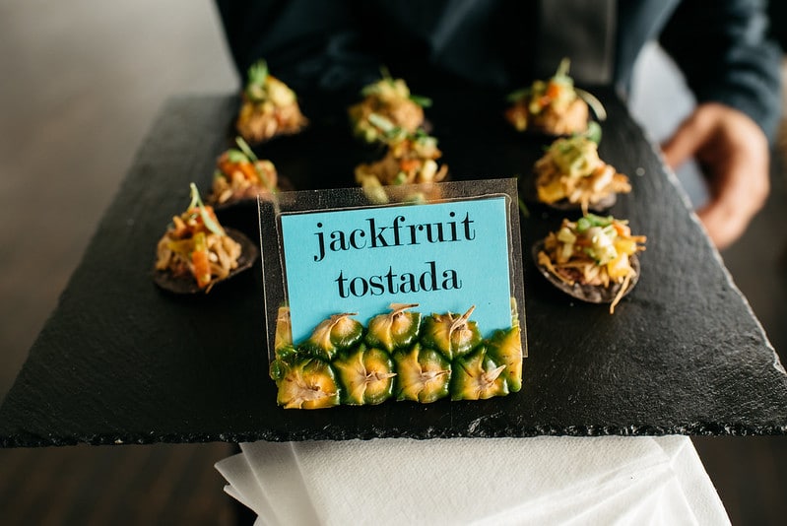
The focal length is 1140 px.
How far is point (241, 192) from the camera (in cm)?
57.8
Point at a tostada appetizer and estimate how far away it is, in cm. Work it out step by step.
Location: (591, 258)
Endpoints: (533, 252), (638, 264)
Size in pixels = √((638 - 533)² + (264 - 252)²) = 106 px
Actual size ≈ 4.7 cm
Depth = focal length · actual size / size in pixels = 1140 · 4.7 / 106 = 50.5 cm
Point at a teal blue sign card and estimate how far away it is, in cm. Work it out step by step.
Location: (394, 252)
Endpoints: (264, 258), (518, 248)
Size in pixels = √((518 - 264)² + (258 - 248)²) = 254 px
Actual size ≈ 9.7 cm
Depth = focal length · actual size / size in pixels = 1140 · 9.7 / 254 = 43.5 cm
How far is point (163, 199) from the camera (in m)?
0.599
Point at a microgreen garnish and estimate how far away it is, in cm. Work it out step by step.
Location: (204, 212)
Endpoints: (190, 184), (218, 234)
Size in pixels = √((218 - 190)² + (234 - 184)²) = 57 px
Actual size ≈ 2.6 cm
Depth = focal length · actual size / size in pixels = 1140 · 2.6 / 57 = 52.0 cm
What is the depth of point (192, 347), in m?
0.486
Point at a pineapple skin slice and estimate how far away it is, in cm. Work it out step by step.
Location: (507, 356)
Endpoints: (502, 329), (515, 392)
Size in pixels = √((515 - 502)² + (392 - 329)²) = 64 px
Actual size ≈ 2.5 cm
Depth = focal length · actual size / size in pixels = 1140 · 2.5 / 64 = 44.5 cm
